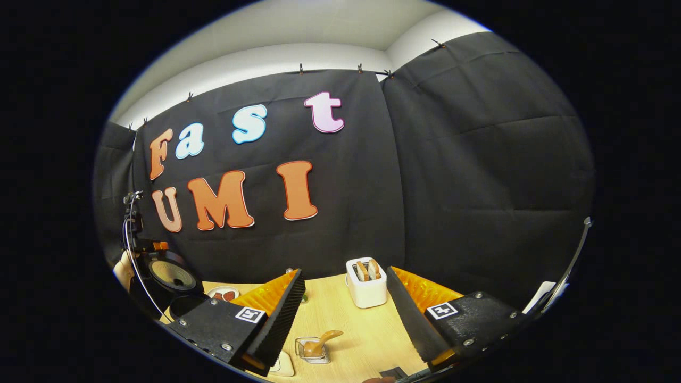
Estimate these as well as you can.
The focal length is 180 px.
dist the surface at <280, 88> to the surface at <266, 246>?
about 97.3 cm
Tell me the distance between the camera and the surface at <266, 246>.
about 78.6 cm
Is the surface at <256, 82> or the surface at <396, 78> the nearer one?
the surface at <256, 82>
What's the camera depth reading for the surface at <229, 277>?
about 74.6 cm
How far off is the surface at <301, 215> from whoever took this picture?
about 81.2 cm
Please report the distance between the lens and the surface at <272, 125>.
about 73.4 cm
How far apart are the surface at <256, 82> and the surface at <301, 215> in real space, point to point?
about 91.8 cm
